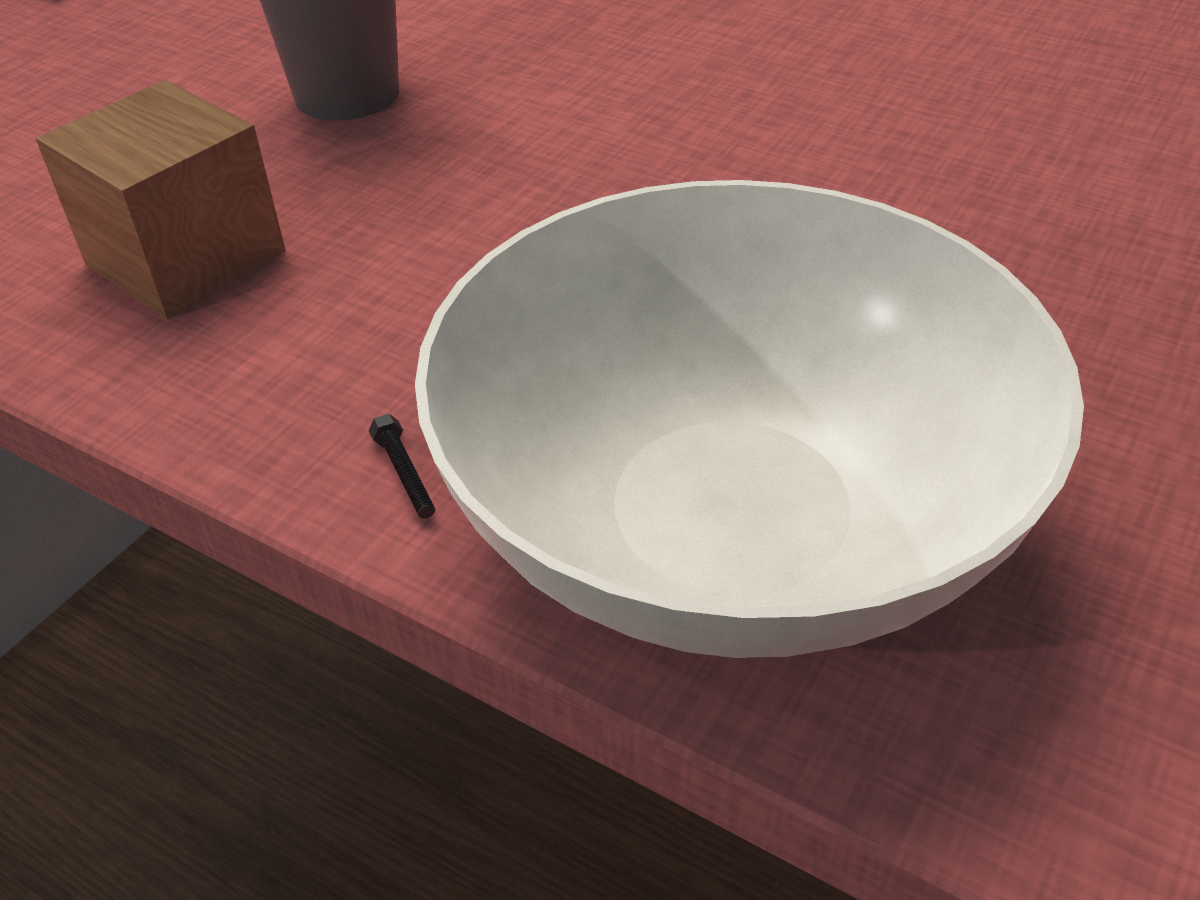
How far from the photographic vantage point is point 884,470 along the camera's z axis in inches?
15.31

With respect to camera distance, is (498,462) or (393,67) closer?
(498,462)

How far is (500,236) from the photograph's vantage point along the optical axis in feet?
1.641

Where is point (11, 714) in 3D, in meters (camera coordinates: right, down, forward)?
(-0.554, 0.249, 1.139)

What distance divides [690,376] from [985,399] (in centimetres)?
10.0

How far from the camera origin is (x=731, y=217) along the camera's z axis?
41.2cm

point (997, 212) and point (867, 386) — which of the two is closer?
point (867, 386)

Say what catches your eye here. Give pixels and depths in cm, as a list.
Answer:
- bowl [748,413]: 41.3 cm

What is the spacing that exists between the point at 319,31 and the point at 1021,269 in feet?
1.040

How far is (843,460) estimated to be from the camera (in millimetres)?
395

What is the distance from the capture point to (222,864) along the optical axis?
1026 mm

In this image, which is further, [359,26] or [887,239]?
[359,26]

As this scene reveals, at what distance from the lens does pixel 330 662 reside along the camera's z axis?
1.172 metres

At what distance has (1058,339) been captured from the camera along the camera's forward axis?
0.344 m

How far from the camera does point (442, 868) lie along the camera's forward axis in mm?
1018

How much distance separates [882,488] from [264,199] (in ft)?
0.866

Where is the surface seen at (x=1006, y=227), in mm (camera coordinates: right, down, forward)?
(166, -91, 495)

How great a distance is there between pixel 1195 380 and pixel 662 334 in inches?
7.42
